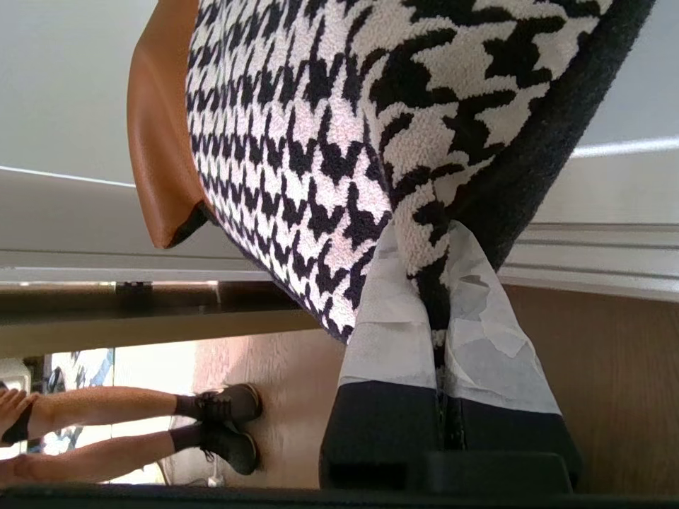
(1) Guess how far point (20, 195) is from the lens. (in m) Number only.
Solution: 0.545
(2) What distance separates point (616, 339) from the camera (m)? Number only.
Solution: 0.681
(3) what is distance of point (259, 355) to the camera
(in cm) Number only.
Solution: 148.5
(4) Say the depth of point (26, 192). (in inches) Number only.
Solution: 21.5
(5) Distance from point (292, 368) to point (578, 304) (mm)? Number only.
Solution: 868
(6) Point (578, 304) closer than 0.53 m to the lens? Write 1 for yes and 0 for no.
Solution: 0
